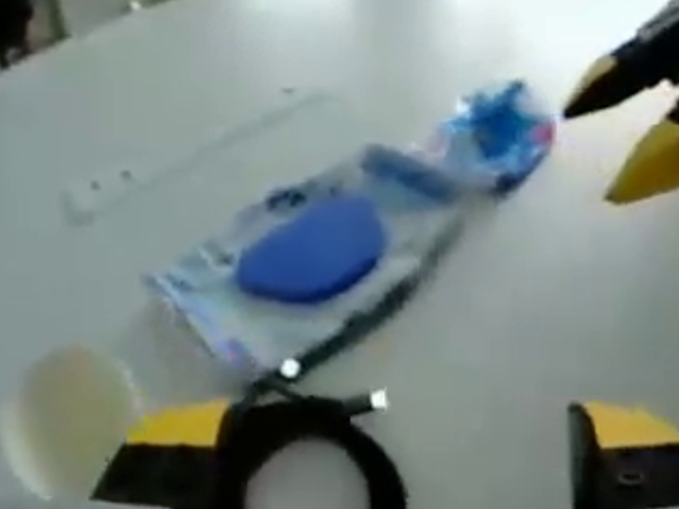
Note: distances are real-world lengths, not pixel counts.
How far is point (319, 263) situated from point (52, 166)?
12.96 inches

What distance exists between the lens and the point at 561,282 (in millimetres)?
285

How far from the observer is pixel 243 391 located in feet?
0.805

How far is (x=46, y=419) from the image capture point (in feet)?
0.531

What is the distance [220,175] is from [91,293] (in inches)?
5.92

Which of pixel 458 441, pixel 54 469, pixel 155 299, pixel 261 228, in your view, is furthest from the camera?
pixel 261 228

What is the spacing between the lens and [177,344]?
0.878ft

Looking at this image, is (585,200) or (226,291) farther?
(585,200)

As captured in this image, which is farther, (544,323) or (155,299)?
(155,299)

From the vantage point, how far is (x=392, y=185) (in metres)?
0.340

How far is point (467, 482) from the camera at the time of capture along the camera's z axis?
20.3 centimetres

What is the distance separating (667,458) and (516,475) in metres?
0.149

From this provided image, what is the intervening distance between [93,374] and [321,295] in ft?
0.471

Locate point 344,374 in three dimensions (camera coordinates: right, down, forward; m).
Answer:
(0.002, 0.068, 0.251)

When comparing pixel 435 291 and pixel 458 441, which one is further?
pixel 435 291

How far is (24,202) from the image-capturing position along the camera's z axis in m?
0.371

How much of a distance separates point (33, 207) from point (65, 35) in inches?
106.97

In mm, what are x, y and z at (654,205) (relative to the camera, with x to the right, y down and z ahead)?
(276, -40, 333)

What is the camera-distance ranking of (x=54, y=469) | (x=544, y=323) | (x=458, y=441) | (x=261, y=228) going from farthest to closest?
(x=261, y=228), (x=544, y=323), (x=458, y=441), (x=54, y=469)

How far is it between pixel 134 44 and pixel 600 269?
724 millimetres

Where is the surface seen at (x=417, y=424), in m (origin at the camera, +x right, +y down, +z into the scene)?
(0.039, 0.090, 0.228)

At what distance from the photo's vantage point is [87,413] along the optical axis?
165 millimetres

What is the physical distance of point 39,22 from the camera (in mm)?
2158
